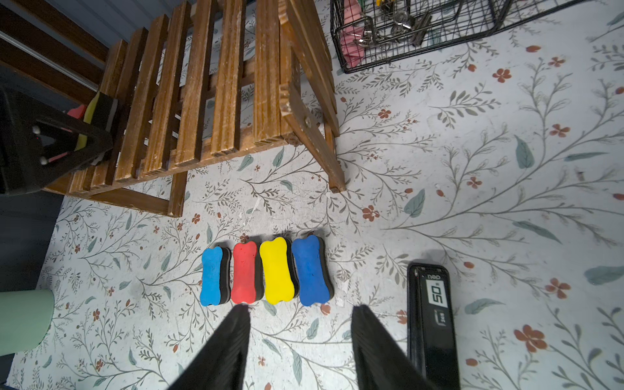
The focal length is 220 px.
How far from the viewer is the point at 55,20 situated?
0.878 feet

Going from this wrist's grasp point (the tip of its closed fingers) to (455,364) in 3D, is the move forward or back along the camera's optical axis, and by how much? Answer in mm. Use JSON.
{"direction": "forward", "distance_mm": 71}

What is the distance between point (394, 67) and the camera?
30.9 centimetres

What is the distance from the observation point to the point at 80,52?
295 mm

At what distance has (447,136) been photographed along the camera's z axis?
0.258 meters

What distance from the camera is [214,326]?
0.303 meters

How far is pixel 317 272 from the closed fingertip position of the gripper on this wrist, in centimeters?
15.8

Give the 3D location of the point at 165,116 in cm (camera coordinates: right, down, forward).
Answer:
(-13.7, -7.0, 22.0)

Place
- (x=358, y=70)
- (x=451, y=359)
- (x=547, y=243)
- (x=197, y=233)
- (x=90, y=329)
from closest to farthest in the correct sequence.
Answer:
(x=451, y=359), (x=547, y=243), (x=358, y=70), (x=197, y=233), (x=90, y=329)

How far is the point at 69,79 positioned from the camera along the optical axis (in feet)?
0.899

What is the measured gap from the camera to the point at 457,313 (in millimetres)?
211

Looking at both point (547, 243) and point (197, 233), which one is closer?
point (547, 243)

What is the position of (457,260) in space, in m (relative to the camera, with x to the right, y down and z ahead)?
(0.158, 0.066, 0.222)

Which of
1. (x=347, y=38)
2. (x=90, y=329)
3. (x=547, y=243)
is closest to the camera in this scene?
(x=547, y=243)

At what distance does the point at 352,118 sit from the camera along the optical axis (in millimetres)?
313

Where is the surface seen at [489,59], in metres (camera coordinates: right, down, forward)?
(0.228, -0.148, 0.264)

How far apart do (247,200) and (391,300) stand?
23.2 cm

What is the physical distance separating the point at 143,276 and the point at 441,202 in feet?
1.542

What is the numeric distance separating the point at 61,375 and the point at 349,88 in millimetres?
674

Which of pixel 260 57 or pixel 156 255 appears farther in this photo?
pixel 156 255

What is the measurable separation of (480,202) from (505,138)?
0.072 meters

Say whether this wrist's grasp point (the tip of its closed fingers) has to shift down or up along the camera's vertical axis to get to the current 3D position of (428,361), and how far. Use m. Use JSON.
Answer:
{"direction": "down", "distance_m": 0.074}

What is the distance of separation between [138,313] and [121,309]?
4.6 cm

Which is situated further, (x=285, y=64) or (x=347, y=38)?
(x=347, y=38)

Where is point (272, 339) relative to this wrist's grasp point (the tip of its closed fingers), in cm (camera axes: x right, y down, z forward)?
(-3.7, 11.9, 17.3)

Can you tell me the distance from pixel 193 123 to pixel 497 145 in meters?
0.314

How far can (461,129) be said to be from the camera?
0.836 ft
